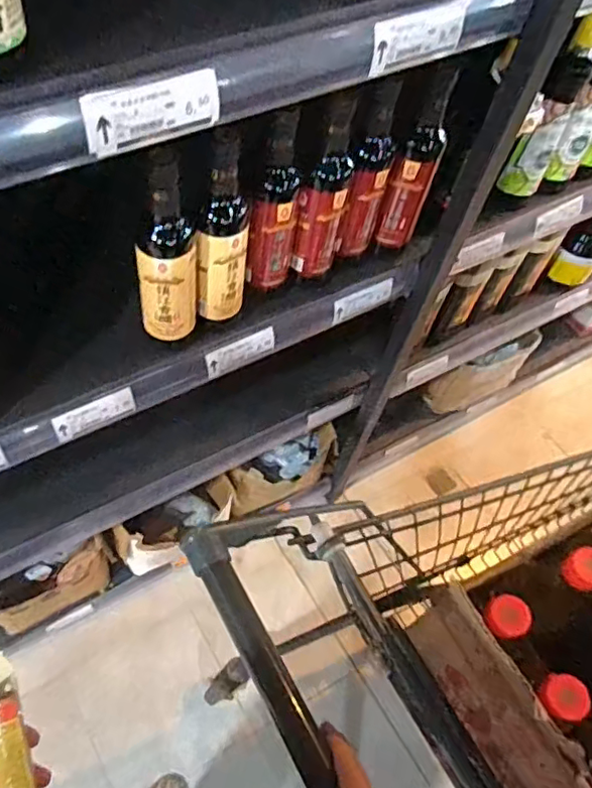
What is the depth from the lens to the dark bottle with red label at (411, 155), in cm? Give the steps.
Edge pixels: (455, 61), (385, 248)
Physical size across the line of sight ≈ 24.4 cm
Size in pixels = sqrt((455 - 385)^2 + (248 - 61)^2) = 200 px
Focal length ≈ 590 px
Distance from the camera = focal length * physical size / size in pixels = 590 * 24.4 / 200 = 72.0 cm
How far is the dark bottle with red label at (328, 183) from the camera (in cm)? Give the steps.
Edge pixels: (347, 90), (306, 279)
Physical size across the line of sight ≈ 22.4 cm
Size in pixels = sqrt((347 - 306)^2 + (279 - 90)^2) = 193 px
Distance from the camera = focal length * physical size / size in pixels = 590 * 22.4 / 193 = 68.5 cm
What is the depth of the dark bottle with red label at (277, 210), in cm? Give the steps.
Edge pixels: (285, 108), (266, 292)
Physical size across the line of sight ≈ 20.8 cm
Size in pixels = sqrt((285 - 266)^2 + (292 - 108)^2) = 185 px
Distance from the camera = focal length * physical size / size in pixels = 590 * 20.8 / 185 = 66.3 cm
